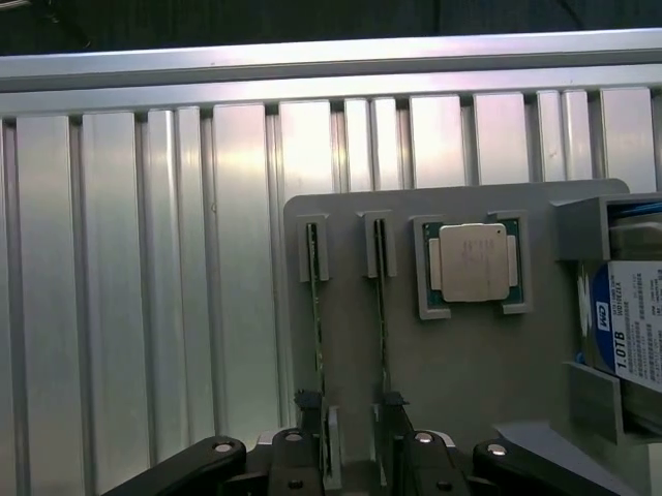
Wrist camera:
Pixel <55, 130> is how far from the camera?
approx. 24.4 centimetres

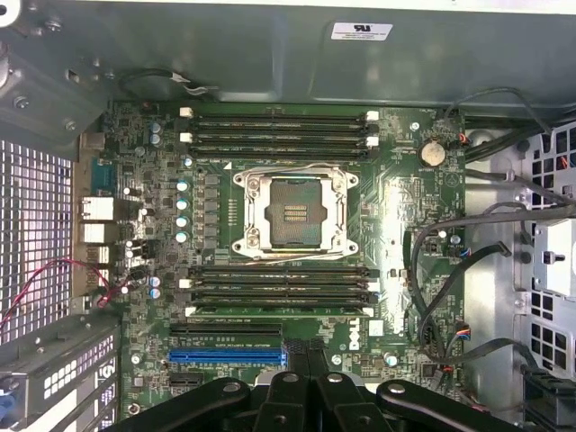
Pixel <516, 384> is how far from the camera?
approx. 31.3 centimetres

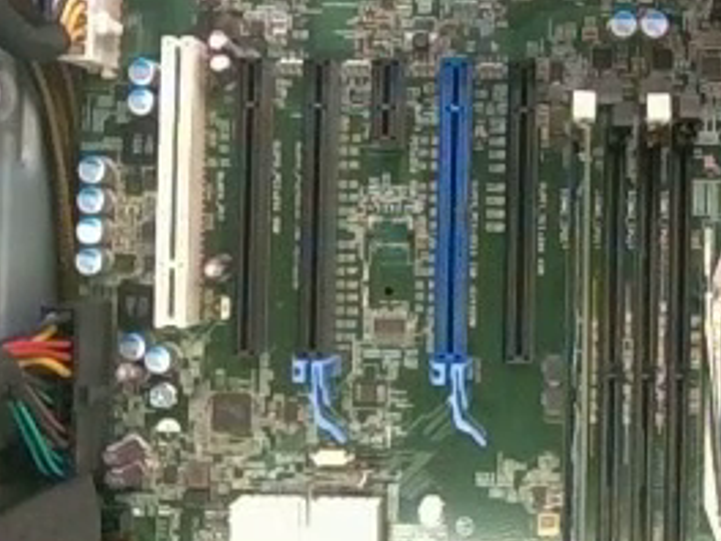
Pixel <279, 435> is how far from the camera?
approx. 34.4 centimetres

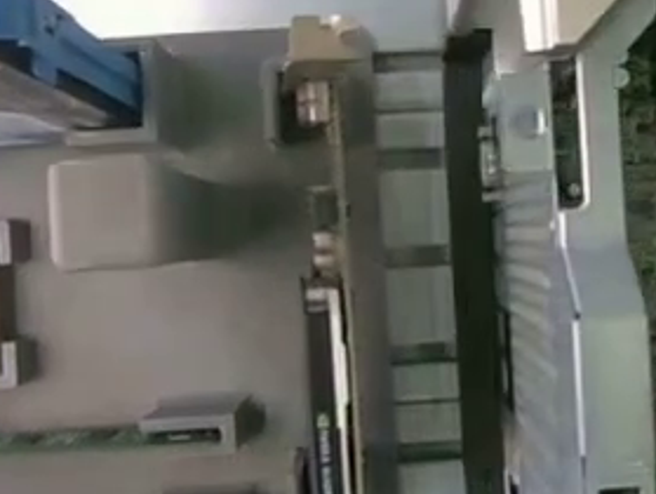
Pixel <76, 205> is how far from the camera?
approx. 24.0 centimetres

